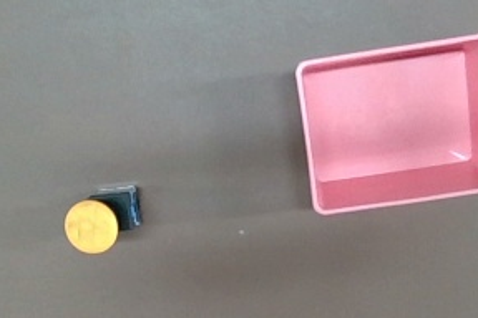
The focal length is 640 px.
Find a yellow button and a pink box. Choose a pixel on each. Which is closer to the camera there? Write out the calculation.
Yellow button: at (92, 224), depth ≈ 45.5 cm
Pink box: at (409, 123), depth ≈ 51.1 cm
Compare the depths: 45.5 < 51.1
Closer to the camera: yellow button
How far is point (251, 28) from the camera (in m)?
0.500
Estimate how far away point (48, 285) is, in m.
0.553
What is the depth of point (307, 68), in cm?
48.7
